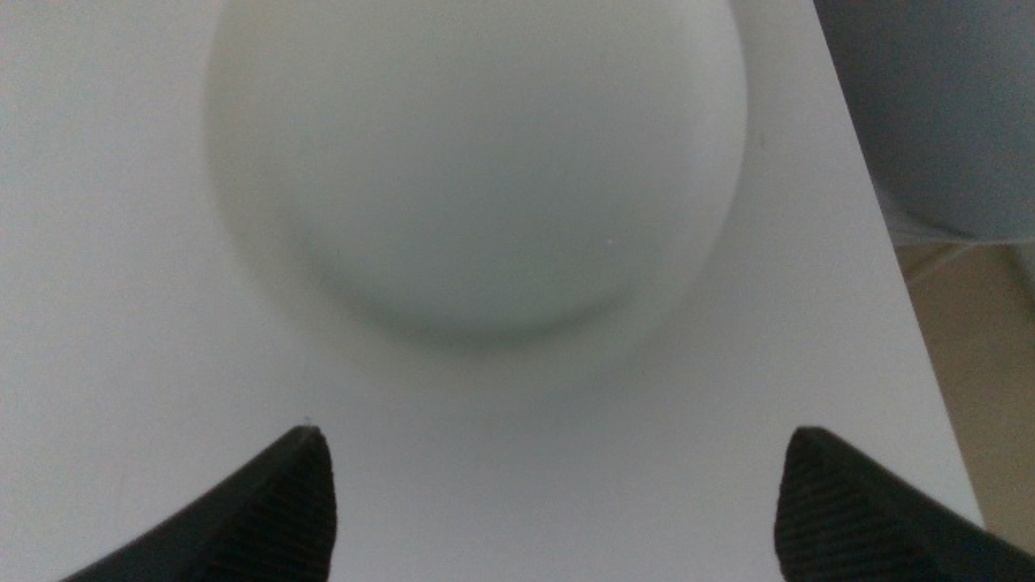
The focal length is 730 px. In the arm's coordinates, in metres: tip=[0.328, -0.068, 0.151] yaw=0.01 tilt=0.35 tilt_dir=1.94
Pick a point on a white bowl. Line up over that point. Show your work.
White bowl: pixel (477, 154)
Where the gripper would land: (587, 368)
Offset right in the picture ~ -0.039 m
Offset up in the picture ~ 0.075 m
Picture right, in the arm's axes = (cos(yaw), sin(yaw)) = (cos(0.01), sin(0.01)) = (1.000, 0.010)
Picture up, in the arm's axes = (-sin(yaw), cos(yaw)) = (-0.010, 1.000)
Move = offset right * picture right + offset up * picture up = -0.039 * (1.000, 0.010) + 0.075 * (-0.010, 1.000) = (-0.040, 0.075) m
Goal = tip + move = (0.328, -0.068) + (-0.040, 0.075) = (0.288, 0.007) m
Distance to move = sqrt((-0.040)**2 + 0.075**2) = 0.085 m
Lined up before the move (within 0.02 m)? 0.085 >= 0.02, so no
